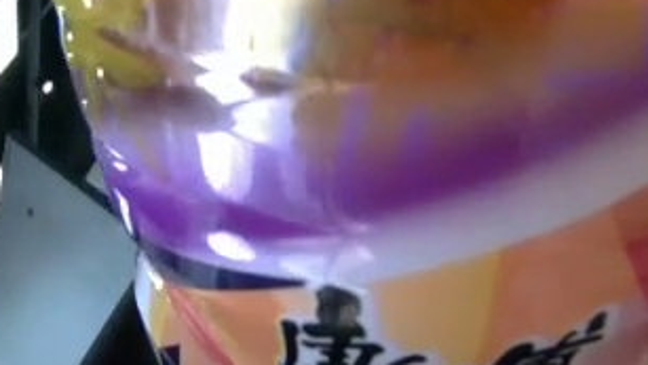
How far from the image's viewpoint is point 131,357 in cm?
9.0

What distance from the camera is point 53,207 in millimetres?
653

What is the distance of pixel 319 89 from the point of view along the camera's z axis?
0.178 ft

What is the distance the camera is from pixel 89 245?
675 mm

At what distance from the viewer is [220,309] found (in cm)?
6.5

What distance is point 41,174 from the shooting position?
634 mm

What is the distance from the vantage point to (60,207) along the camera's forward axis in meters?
0.649

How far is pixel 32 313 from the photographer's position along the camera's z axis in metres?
0.777
